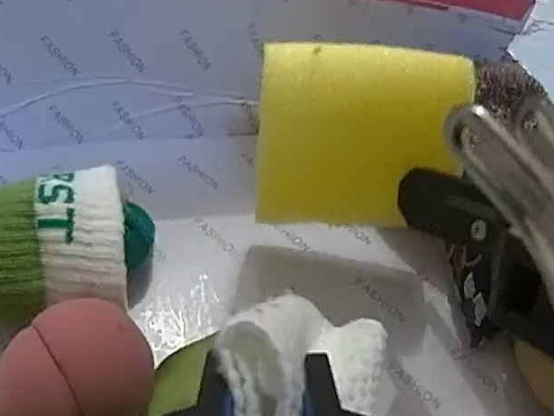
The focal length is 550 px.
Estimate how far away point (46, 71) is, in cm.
19.7
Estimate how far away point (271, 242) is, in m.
0.209
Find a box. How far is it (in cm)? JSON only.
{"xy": [5, 68], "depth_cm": 18.9}
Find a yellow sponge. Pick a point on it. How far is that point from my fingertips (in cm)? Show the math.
Where the fingertips would meet: at (259, 370), depth ≈ 13.1 cm
Yellow sponge: at (346, 116), depth ≈ 15.7 cm
Ahead = object depth - fingertip depth = 15.7 - 13.1 = 2.6 cm
Right of the fingertips ≈ 2.5 cm
Down from the fingertips ≈ -6.6 cm
Distance = √(ahead² + right² + down²) = √(2.6² + 2.5² + (-6.6)²) = 7.5 cm
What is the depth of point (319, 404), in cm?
9.6
